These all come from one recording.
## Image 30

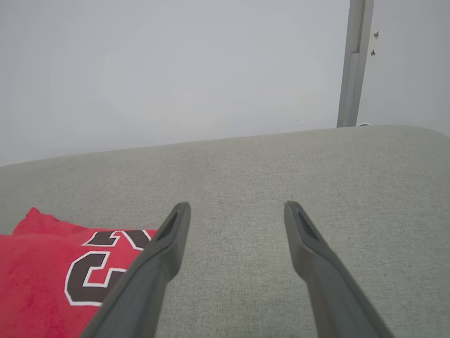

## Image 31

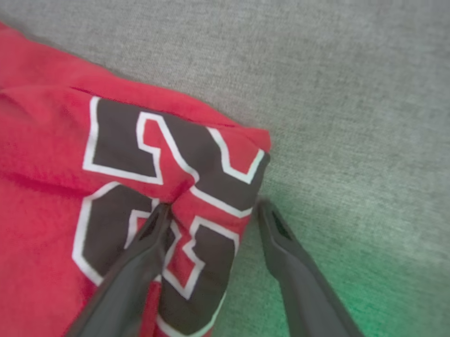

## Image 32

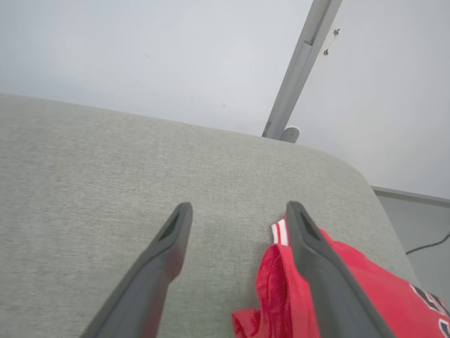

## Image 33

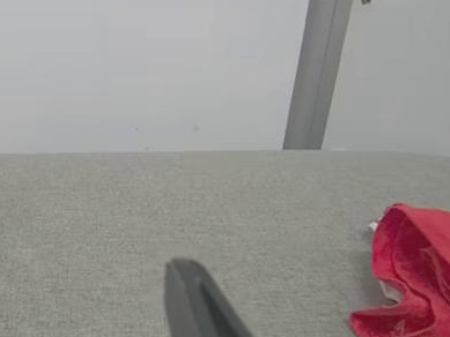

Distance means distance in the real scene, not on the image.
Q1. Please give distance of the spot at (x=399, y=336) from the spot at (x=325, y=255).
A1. 86 mm

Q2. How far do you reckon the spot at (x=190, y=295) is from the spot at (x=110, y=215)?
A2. 278 mm

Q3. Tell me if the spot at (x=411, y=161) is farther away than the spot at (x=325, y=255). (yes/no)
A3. yes

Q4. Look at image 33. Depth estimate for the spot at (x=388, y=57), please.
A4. 766 mm

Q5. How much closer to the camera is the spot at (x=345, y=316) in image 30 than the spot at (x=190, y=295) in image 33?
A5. 38 mm

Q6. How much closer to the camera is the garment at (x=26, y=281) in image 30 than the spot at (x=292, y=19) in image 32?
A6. 190 mm

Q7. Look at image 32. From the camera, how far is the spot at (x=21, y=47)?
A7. 381 mm

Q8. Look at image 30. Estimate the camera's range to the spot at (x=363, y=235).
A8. 228 mm

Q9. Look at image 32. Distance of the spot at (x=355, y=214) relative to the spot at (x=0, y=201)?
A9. 381 mm

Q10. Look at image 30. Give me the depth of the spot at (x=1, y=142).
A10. 667 mm

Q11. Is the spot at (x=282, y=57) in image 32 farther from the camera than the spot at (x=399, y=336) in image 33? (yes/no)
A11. yes

